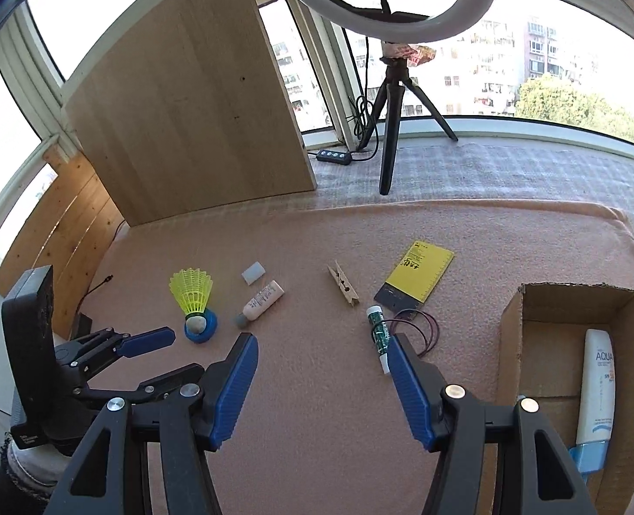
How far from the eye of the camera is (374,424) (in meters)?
0.208

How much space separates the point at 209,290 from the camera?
1.215 feet

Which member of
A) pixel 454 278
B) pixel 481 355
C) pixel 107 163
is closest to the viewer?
pixel 481 355

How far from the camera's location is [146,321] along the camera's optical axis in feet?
1.255

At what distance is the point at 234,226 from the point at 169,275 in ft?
0.490

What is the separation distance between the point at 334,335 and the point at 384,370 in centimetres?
6.8

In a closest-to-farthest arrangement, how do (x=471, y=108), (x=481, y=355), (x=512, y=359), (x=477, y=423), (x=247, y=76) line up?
(x=477, y=423) → (x=512, y=359) → (x=481, y=355) → (x=247, y=76) → (x=471, y=108)

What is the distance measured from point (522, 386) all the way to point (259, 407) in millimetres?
268

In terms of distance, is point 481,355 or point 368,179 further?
point 368,179

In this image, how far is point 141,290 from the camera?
0.435 m

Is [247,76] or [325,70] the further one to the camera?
[325,70]

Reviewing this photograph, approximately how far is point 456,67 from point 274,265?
1.539ft

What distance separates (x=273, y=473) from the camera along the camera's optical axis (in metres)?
0.201

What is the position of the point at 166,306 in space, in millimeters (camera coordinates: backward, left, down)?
(-384, 245, 77)

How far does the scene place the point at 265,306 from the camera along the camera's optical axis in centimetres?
31.0

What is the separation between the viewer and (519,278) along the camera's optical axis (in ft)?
0.774

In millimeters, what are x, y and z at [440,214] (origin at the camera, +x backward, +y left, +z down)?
(-321, -160, -57)

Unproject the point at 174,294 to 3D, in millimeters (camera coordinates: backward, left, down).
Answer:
(-322, 192, 48)

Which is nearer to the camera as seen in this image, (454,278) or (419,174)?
(454,278)

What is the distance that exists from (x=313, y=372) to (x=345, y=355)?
37 millimetres

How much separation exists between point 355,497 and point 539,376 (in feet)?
0.676

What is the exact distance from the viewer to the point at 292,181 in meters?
0.426

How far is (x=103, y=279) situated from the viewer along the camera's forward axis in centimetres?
52.4
